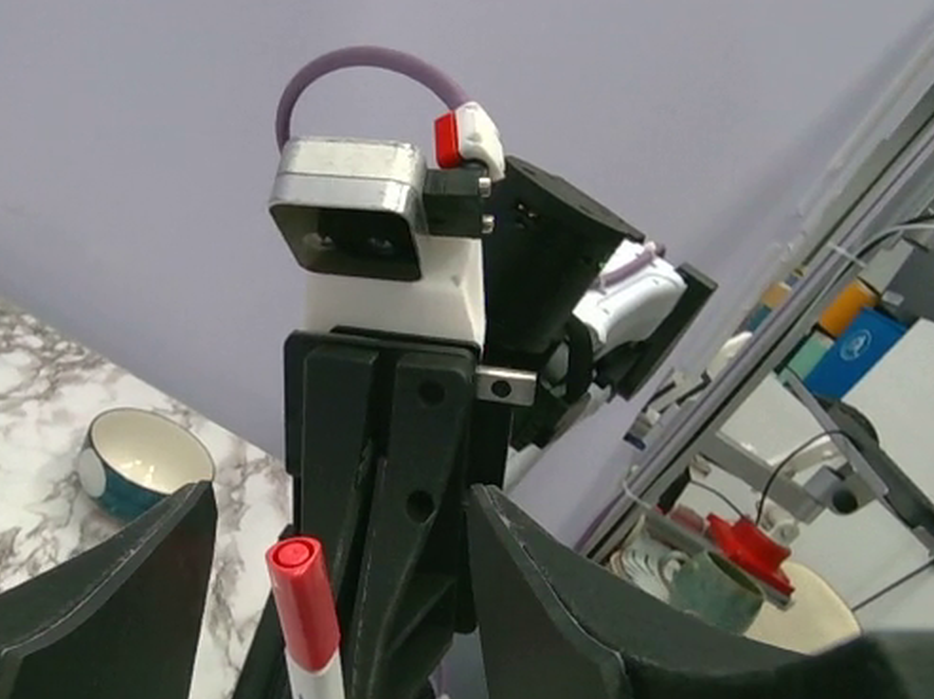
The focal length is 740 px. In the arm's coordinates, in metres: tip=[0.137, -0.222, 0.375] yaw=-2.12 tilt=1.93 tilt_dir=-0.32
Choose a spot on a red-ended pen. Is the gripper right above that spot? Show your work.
Red-ended pen: at (302, 591)
Where the gripper would land: (293, 572)
Error right in the image ≈ 0.004 m
Error up in the image ≈ 0.000 m
Image right, in the arm's axes = (cos(yaw), sin(yaw)) = (cos(-2.12), sin(-2.12)) = (-0.522, -0.853)
Image up, in the arm's axes = (-sin(yaw), cos(yaw)) = (0.853, -0.522)
Move = error right × image right + error up × image up = 0.004 × (-0.522, -0.853) + 0.000 × (0.853, -0.522) = (-0.002, -0.003) m
Target = tip + move = (0.137, -0.222) + (-0.002, -0.003) = (0.135, -0.225) m
Distance to move = √((-0.002)² + (-0.003)²) = 0.004 m
Lined up (within 0.02 m)? 0.004 < 0.02, so yes
